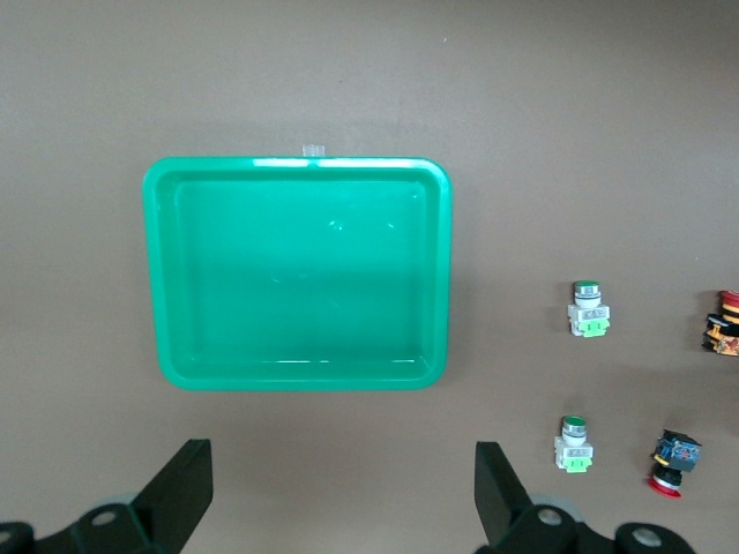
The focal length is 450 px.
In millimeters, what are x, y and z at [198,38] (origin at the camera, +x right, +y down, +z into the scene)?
(-187, -260, 474)

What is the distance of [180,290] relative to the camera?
0.523 m

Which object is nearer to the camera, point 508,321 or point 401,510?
point 508,321

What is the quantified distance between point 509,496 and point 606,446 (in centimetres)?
55.8

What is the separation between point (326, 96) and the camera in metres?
0.488

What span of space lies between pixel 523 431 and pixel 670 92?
43.2 centimetres

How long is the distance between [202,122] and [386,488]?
50.0cm

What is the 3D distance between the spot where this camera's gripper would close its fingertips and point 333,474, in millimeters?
457

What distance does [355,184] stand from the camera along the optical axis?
0.507 meters

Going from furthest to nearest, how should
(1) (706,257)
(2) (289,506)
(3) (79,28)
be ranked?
1. (2) (289,506)
2. (1) (706,257)
3. (3) (79,28)

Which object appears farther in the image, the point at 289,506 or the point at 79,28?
the point at 289,506

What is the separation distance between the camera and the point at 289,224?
51.5 centimetres

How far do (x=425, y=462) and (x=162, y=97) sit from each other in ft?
1.756

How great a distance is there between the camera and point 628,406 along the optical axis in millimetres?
567

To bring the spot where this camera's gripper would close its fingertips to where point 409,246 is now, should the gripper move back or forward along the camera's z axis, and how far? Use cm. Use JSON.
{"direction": "forward", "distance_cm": 35.8}

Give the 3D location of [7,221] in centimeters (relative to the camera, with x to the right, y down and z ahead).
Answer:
(-41.9, -7.0, 50.8)

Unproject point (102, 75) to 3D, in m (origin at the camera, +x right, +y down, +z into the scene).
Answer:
(-0.293, -0.224, 0.480)

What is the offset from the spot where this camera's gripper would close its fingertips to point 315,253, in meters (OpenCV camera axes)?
(-0.056, -0.096, 0.358)

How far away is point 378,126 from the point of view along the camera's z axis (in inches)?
19.49

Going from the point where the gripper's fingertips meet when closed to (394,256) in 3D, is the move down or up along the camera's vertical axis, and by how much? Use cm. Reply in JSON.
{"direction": "up", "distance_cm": 9.2}

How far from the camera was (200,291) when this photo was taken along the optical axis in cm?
52.9

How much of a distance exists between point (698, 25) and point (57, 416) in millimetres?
873

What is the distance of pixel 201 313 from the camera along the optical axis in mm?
534

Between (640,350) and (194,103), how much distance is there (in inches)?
23.68

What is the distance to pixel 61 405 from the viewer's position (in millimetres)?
554

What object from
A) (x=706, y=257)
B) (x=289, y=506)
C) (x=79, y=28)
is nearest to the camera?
(x=79, y=28)

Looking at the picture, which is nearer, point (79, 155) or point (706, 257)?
point (79, 155)
